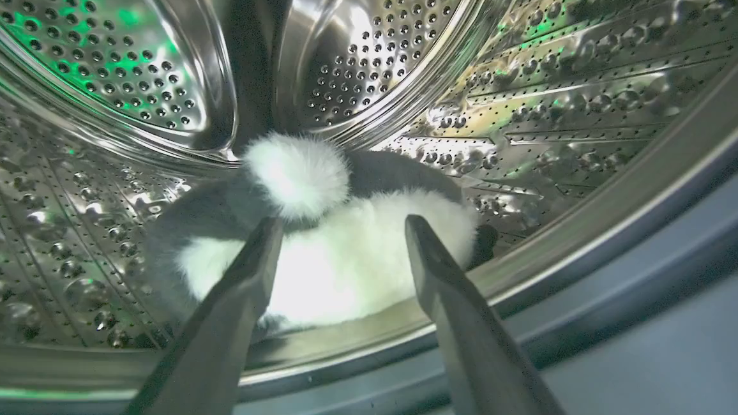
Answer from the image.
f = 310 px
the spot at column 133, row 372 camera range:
0.121 metres.
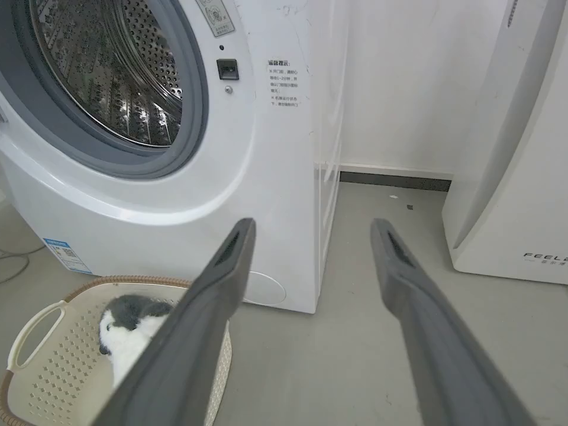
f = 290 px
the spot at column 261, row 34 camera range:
0.276 metres.
